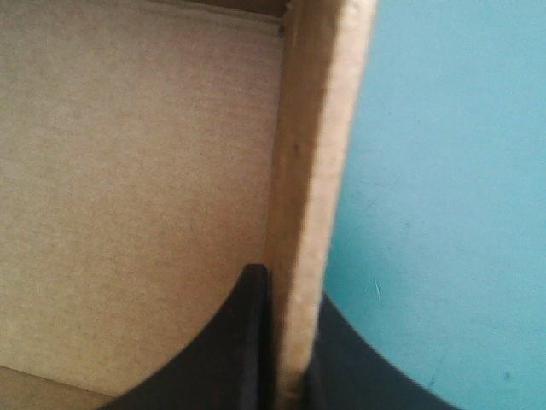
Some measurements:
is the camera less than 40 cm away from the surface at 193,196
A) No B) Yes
B

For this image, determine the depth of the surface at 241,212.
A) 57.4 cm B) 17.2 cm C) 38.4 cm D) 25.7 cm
B

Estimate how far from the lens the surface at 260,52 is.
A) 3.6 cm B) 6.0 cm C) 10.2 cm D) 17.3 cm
D

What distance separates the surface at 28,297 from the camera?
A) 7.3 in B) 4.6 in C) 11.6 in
A

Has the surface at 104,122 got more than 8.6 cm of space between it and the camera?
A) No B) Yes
B

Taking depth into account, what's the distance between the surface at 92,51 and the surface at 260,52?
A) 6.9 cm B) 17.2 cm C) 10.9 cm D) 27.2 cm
A

